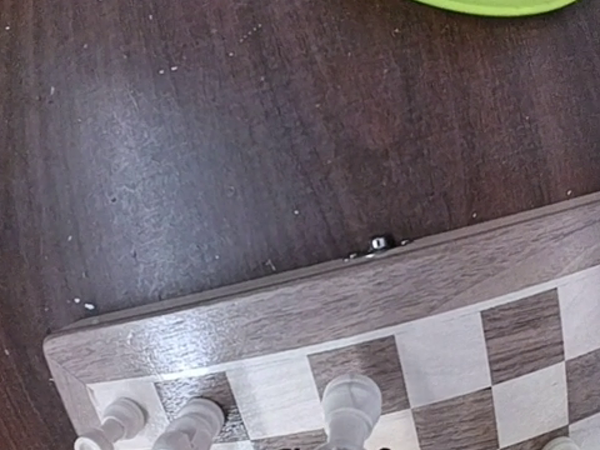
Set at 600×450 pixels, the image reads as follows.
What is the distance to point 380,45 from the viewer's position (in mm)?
154

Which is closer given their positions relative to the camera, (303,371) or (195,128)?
(303,371)

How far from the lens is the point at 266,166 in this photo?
0.162 meters

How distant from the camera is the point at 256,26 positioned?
0.521ft

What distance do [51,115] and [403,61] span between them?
0.157 metres

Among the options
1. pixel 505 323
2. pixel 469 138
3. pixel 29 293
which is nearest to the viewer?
pixel 505 323

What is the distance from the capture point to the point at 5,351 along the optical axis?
7.28 inches

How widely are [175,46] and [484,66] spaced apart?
12.6 centimetres

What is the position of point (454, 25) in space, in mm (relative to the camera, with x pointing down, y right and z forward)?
(-81, 61, 150)

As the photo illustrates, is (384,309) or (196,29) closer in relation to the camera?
(384,309)

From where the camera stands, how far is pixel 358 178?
6.26 inches

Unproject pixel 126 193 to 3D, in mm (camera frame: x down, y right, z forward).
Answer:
(-14, -73, 170)

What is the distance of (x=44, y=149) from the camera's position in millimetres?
173

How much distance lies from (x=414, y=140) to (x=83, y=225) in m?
0.145

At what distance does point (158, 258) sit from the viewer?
170mm

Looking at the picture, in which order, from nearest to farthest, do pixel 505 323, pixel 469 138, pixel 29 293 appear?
pixel 505 323 < pixel 469 138 < pixel 29 293

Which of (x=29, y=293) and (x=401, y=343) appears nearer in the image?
(x=401, y=343)

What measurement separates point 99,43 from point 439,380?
7.80 inches

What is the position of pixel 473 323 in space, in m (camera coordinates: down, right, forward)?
(0.033, 0.059, 0.134)

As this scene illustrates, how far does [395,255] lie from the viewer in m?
0.137

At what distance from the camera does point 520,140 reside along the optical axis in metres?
0.151

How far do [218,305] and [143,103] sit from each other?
90 mm

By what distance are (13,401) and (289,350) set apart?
175 millimetres
